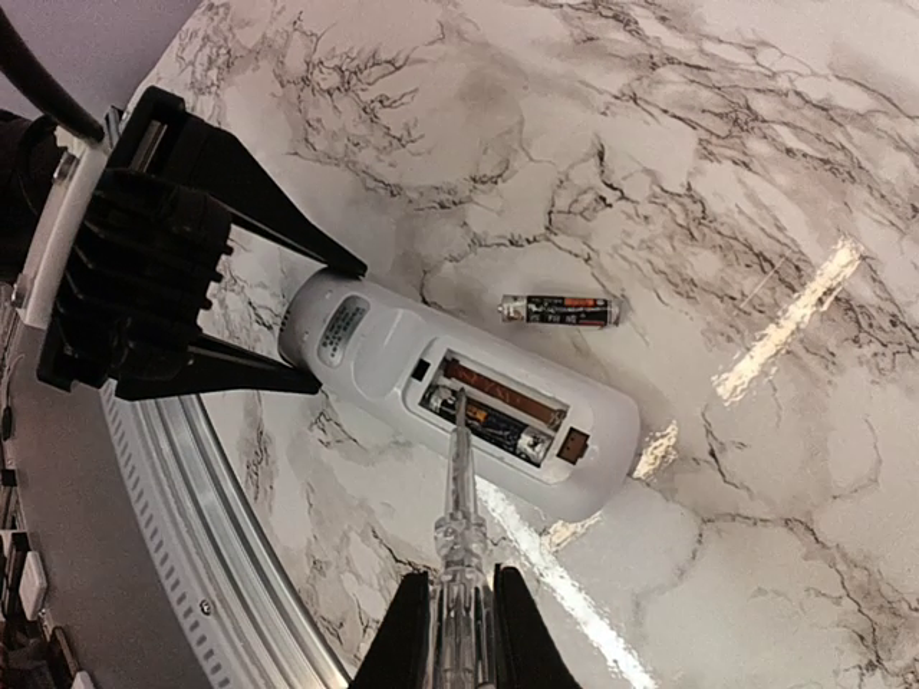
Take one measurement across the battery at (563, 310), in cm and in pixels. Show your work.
Actual span: about 4.4 cm
Endpoints: (498, 307), (619, 313)
Apparent span = sqrt((619 - 498)^2 + (313 - 307)^2) = 121 px
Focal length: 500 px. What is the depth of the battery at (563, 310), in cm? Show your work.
Distance from the camera = focal length * actual span / apparent span = 500 * 4.4 / 121 = 18.2 cm
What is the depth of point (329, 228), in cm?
24.8
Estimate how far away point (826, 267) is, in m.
0.136
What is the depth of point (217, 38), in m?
0.375
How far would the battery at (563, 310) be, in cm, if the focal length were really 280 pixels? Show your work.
Distance from the camera = focal length * actual span / apparent span = 280 * 4.4 / 121 = 10.2 cm
